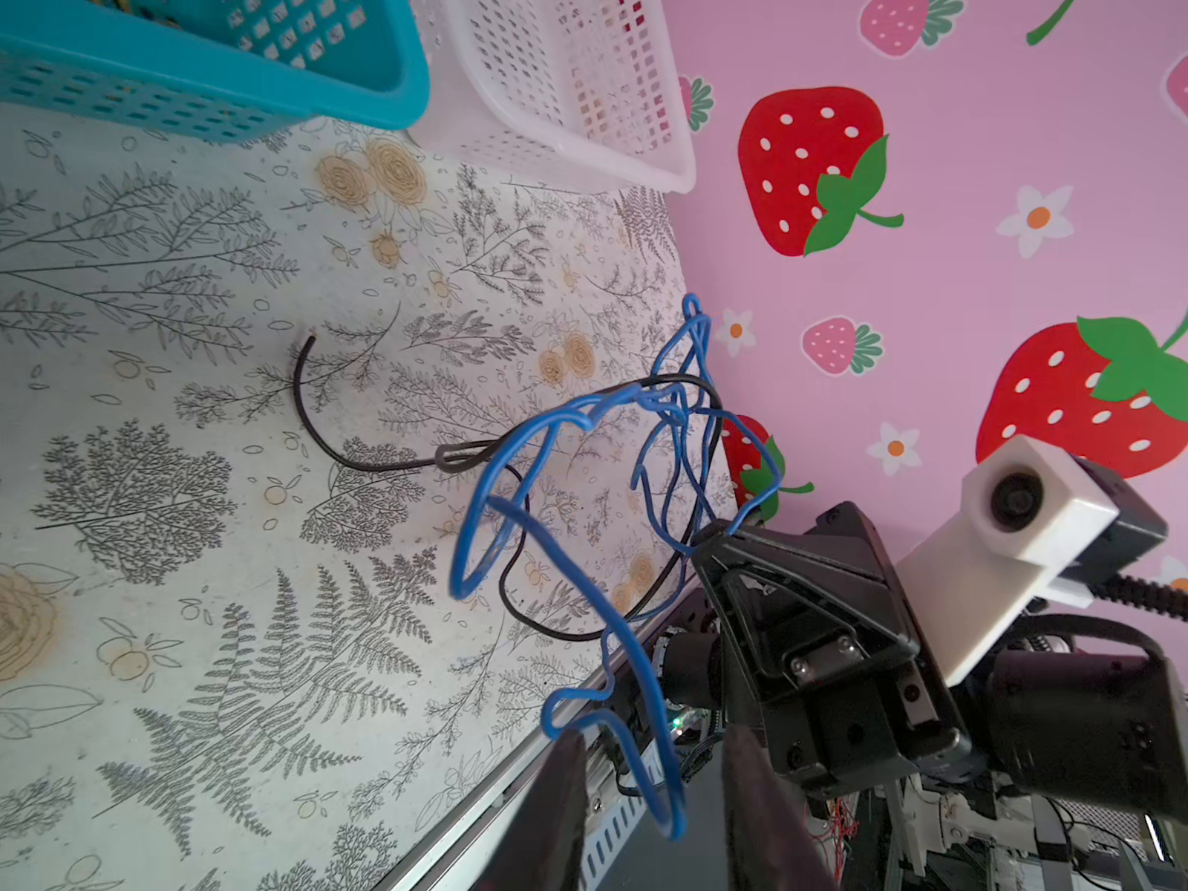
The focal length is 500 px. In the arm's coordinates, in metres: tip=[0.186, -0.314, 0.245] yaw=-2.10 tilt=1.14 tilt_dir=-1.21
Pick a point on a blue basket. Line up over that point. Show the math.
Blue basket: pixel (255, 66)
Going straight down, the gripper lands at: (229, 697)
Gap right in the picture: about -0.066 m, after correcting for the viewing angle (in raw pixels, the point is right of the landing spot)
Gap up in the picture: about 0.196 m
Picture right, in the arm's axes = (cos(yaw), sin(yaw)) = (cos(-2.10), sin(-2.10)) = (-0.505, -0.863)
Picture up, in the arm's axes = (-sin(yaw), cos(yaw)) = (0.863, -0.505)
Move = gap right * picture right + gap up * picture up = -0.066 * (-0.505, -0.863) + 0.196 * (0.863, -0.505) = (0.202, -0.042) m
Target = tip + move = (0.186, -0.314) + (0.202, -0.042) = (0.388, -0.356) m
Distance to move = sqrt(0.202^2 + (-0.042)^2) = 0.206 m
Lined up to begin with (within 0.02 m)? 0.206 >= 0.02, so no
